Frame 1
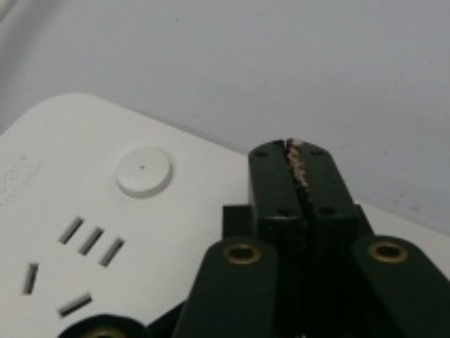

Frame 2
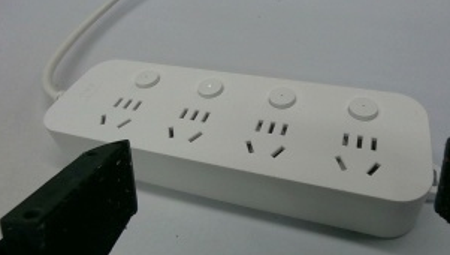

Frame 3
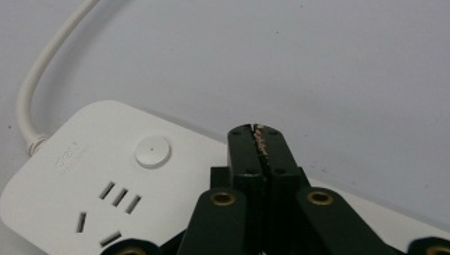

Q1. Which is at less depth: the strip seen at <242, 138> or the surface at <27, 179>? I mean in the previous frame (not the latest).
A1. strip seen at <242, 138>

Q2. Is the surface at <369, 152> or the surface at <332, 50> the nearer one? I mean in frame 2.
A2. surface at <369, 152>

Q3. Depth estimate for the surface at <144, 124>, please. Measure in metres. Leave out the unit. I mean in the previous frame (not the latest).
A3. 0.173

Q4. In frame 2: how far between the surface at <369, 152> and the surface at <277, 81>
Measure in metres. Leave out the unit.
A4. 0.066

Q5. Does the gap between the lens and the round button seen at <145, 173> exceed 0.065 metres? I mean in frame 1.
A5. Yep.

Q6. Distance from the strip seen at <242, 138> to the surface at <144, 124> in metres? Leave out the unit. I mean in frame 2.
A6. 0.053

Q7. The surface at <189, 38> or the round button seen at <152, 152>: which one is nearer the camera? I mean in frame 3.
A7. round button seen at <152, 152>

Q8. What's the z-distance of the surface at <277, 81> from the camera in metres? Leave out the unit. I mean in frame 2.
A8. 0.183

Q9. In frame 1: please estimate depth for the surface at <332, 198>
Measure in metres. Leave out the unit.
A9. 0.083

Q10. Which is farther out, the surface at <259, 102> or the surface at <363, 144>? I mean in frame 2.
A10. surface at <259, 102>

